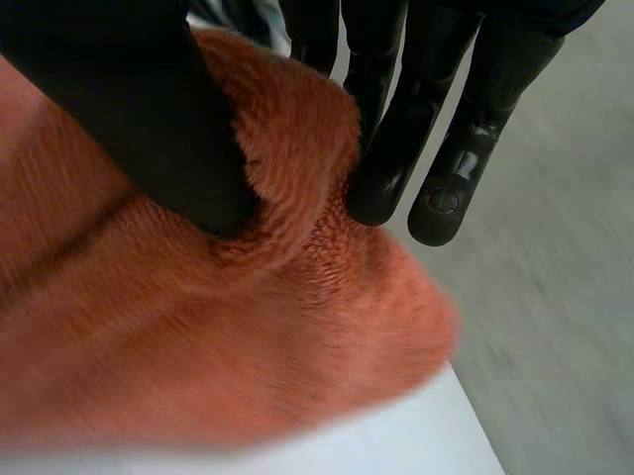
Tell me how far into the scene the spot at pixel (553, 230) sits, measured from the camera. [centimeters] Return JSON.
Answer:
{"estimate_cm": 56.0}
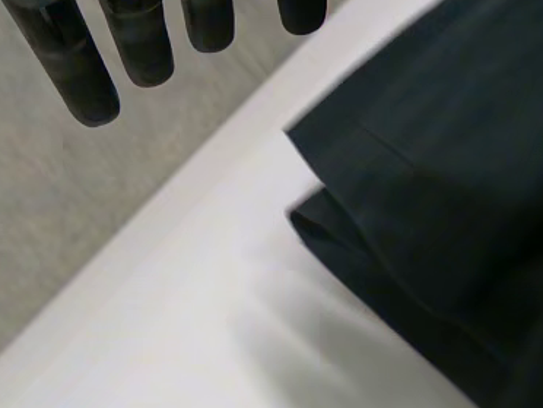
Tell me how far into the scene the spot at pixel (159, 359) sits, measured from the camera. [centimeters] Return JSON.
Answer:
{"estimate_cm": 33.4}
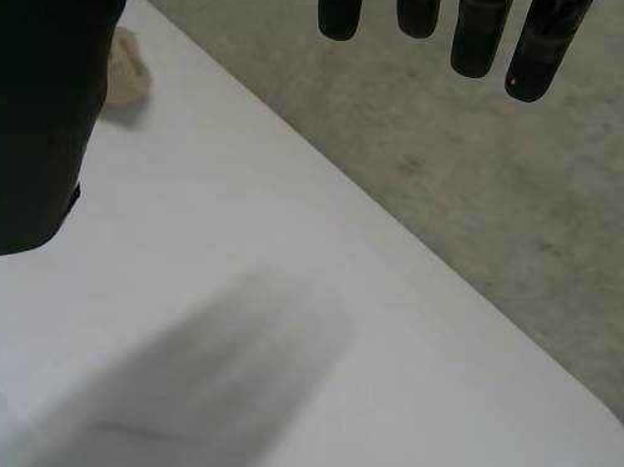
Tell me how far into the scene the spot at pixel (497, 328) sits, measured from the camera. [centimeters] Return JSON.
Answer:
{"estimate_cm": 62.3}
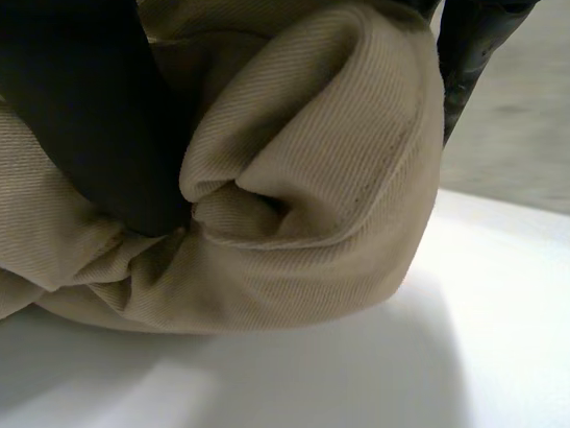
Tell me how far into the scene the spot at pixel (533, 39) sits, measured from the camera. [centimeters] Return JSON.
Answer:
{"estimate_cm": 46.5}
